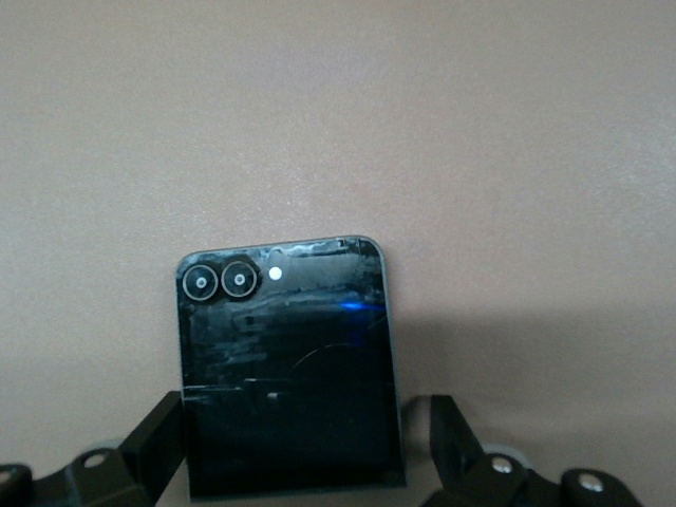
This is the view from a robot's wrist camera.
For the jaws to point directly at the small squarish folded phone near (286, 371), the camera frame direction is up.
